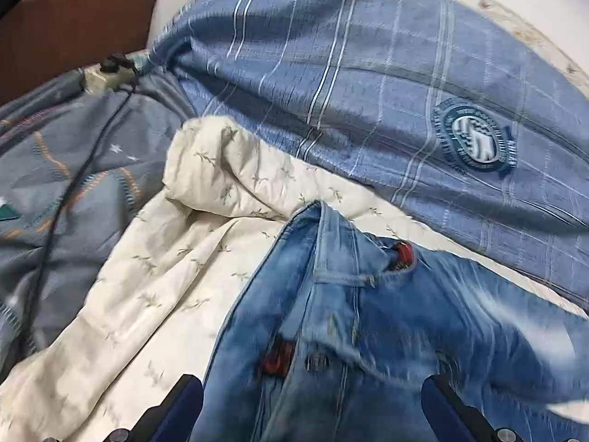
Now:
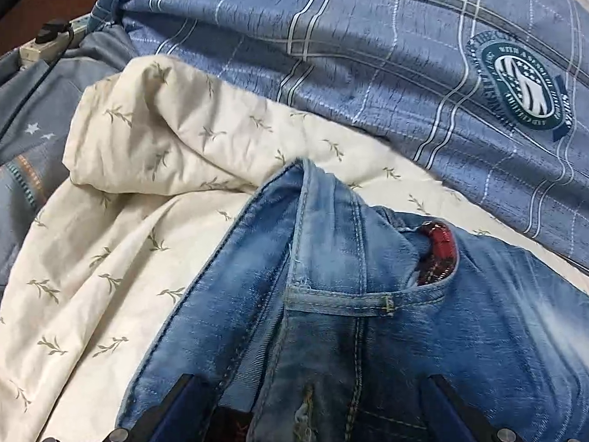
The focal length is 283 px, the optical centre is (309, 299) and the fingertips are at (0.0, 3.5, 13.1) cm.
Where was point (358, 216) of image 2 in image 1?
[353, 236]
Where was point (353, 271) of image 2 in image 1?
[351, 264]
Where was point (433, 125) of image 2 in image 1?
[404, 176]
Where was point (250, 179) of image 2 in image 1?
[282, 212]
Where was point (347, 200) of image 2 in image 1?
[346, 226]
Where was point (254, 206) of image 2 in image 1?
[289, 228]
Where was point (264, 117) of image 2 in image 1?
[289, 169]
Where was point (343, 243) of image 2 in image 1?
[345, 249]
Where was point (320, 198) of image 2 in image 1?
[331, 224]
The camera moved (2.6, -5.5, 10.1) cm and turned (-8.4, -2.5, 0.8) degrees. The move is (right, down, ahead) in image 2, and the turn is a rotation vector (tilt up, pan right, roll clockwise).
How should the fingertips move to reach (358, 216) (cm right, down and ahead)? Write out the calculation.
In image 1: (353, 236)
Lens distortion: small
Without the rotation = (353, 236) rotated by (8.4, 2.5, -0.8) degrees = (367, 189)
Disparity in y = 189 − 216 = -27 px
Pixels from centre = 189 − 299 = -110 px
Depth = (focal length × move down − pixels from centre × move ahead) / disparity = (283 × (-5.5) − (-110) × 10.1) / (-27) = (-1556.5 − (-1111)) / (-27) = -445.5 / (-27) = 16.5 cm
Right of the camera ≈ 3.0 cm
Down from the camera ≈ -5.0 cm
From the fingertips = (right, down, depth) − fingertips = (3.0, -5.0, 16.5) − (0.0, 3.5, 13.1) = (3.0, -8.5, 3.4) cm
Between the fingers? no
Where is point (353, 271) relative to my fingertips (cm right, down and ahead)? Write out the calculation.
In image 1: (351, 264)
Lens distortion: small
Without the rotation = (351, 264) rotated by (8.4, 2.5, -0.8) degrees = (364, 220)
Disparity in y = 220 − 271 = -51 px
Pixels from centre = 220 − 299 = -79 px
Depth = (focal length × move down − pixels from centre × move ahead) / disparity = (283 × (-5.5) − (-79) × 10.1) / (-51) = (-1556.5 − (-797.9)) / (-51) = -758.6 / (-51) = 14.9 cm
Right of the camera = (x − centre x) × depth / focal length = (353 − 309) × 14.9 / 283 = 2.3 cm
Down from the camera = (y − centre y) × depth / focal length = (271 − 299) × 14.9 / 283 = -1.5 cm
From the fingertips = (right, down, depth) − fingertips = (2.3, -1.5, 14.9) − (0.0, 3.5, 13.1) = (2.3, -5.0, 1.8) cm
Between the fingers? no
